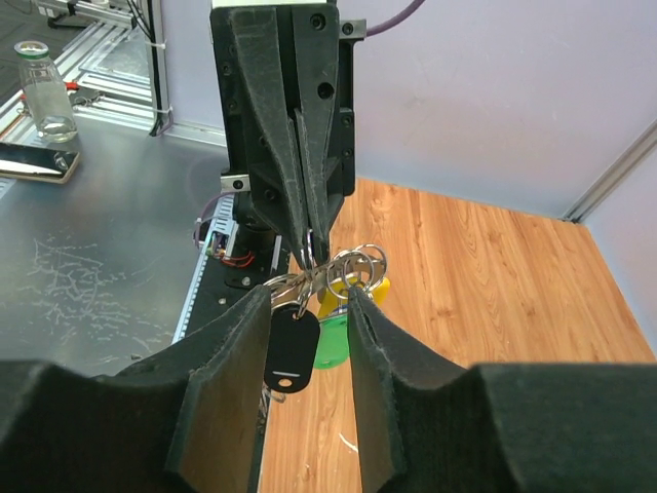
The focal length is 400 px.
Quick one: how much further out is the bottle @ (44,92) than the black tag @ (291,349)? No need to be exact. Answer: Approx. 0.54 m
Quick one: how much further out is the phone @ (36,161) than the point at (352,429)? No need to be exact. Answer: Approx. 0.16 m
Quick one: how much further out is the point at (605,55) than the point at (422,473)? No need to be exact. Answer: Approx. 0.68 m
